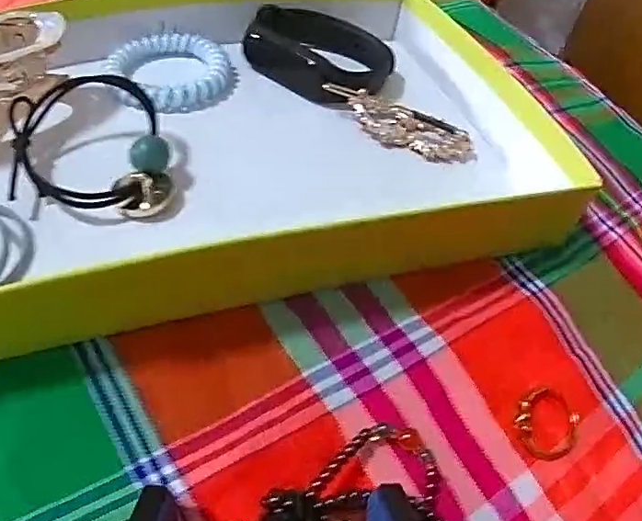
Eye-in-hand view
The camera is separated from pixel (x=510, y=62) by 28.8 centimeters.
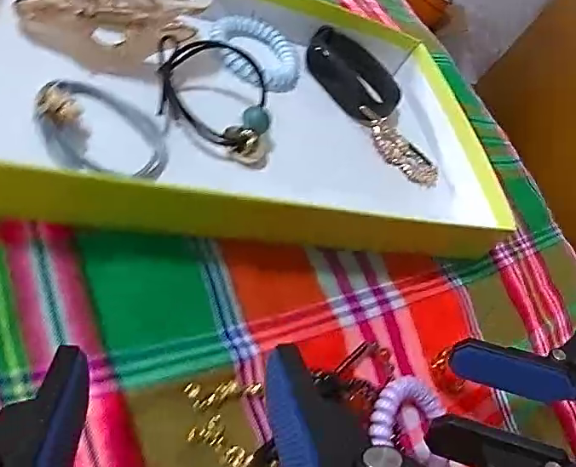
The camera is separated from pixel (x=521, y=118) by 121.0 centimeters.
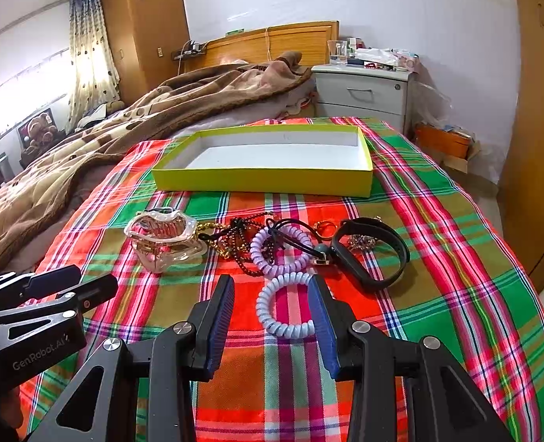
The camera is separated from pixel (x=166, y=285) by 19.0 centimeters.
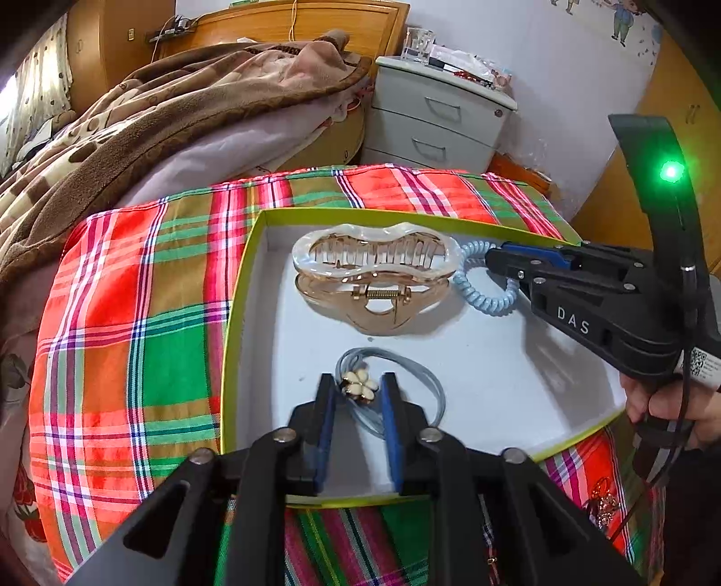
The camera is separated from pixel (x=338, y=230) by 14.5 centimeters.
